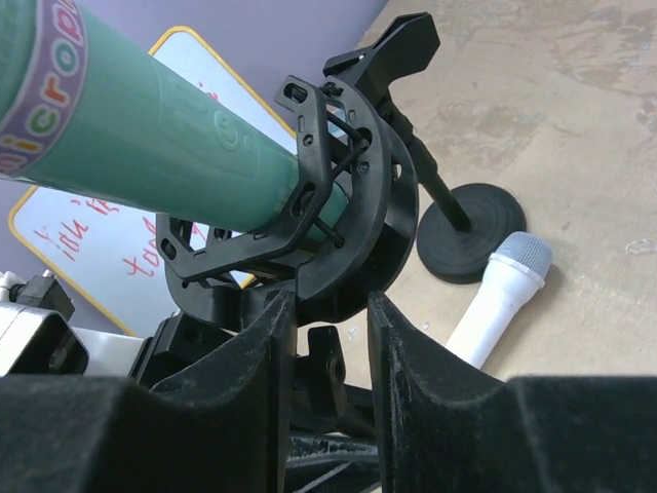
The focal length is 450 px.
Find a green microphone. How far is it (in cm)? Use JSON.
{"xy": [37, 103], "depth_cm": 9.0}
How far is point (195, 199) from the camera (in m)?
0.13
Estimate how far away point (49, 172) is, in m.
0.10
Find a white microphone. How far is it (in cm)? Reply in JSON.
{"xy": [518, 266], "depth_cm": 35.7}
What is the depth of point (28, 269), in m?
0.62
